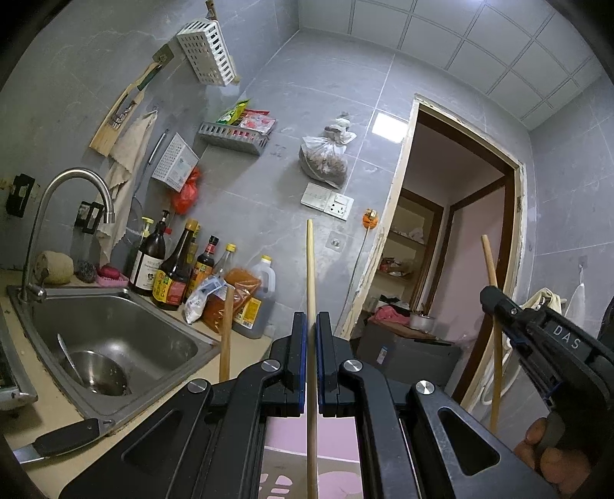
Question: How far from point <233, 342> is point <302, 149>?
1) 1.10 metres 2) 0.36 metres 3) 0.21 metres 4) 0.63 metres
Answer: 4)

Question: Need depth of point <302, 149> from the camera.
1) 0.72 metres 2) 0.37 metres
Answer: 1)

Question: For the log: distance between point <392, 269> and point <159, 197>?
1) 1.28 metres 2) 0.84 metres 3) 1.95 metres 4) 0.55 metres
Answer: 3)

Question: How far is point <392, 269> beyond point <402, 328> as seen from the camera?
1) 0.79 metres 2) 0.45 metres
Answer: 1)

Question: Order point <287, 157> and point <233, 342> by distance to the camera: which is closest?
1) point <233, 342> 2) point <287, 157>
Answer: 1)

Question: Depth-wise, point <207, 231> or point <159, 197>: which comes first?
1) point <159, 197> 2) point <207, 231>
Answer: 1)

